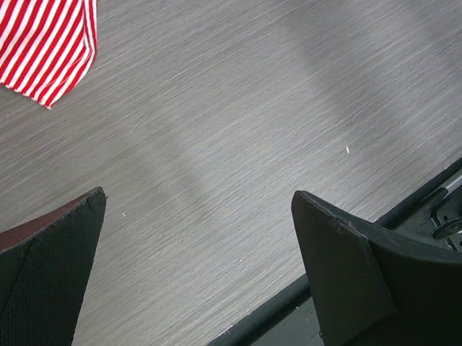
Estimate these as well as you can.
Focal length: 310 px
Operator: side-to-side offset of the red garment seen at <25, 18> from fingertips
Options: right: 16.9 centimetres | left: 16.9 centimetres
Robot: left: 16.9 centimetres
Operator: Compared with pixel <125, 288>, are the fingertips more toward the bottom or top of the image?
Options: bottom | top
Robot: top
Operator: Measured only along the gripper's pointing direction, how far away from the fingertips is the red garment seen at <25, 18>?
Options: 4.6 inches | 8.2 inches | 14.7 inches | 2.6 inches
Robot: 8.2 inches
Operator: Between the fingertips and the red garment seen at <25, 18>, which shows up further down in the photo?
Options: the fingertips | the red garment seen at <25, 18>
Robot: the fingertips
